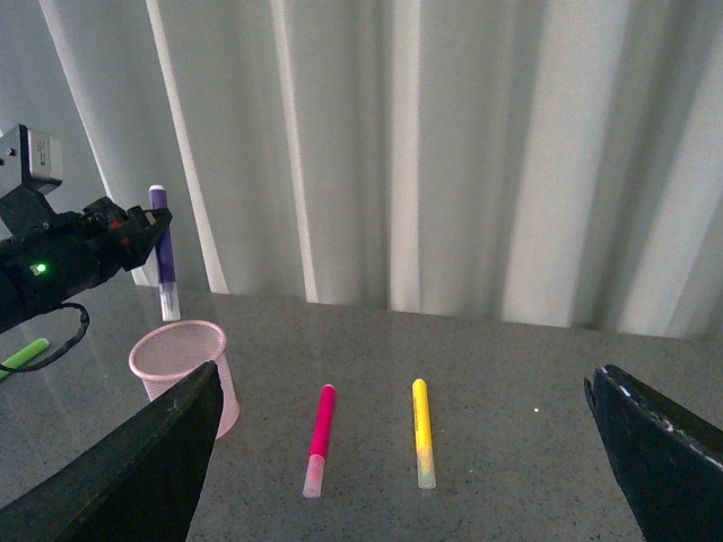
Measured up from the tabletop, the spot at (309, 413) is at 0.0 inches.
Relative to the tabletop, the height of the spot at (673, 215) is 6.7 inches.
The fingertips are 11.7 inches off the tabletop.
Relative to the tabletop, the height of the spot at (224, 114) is 11.1 inches.
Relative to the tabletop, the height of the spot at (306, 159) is 9.0 inches.
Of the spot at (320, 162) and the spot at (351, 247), the spot at (320, 162) is higher.
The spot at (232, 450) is 0.0 inches above the tabletop.
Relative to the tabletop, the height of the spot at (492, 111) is 11.2 inches.
